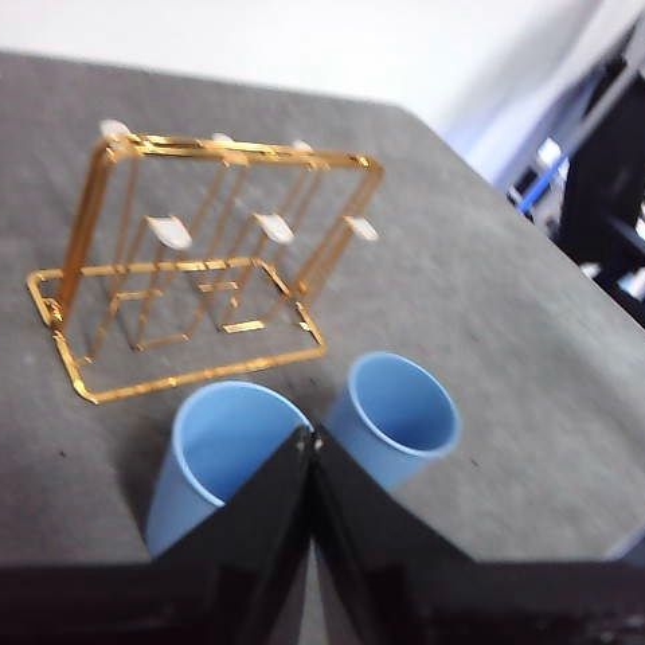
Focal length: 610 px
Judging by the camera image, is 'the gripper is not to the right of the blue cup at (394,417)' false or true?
true
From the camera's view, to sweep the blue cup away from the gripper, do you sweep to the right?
yes
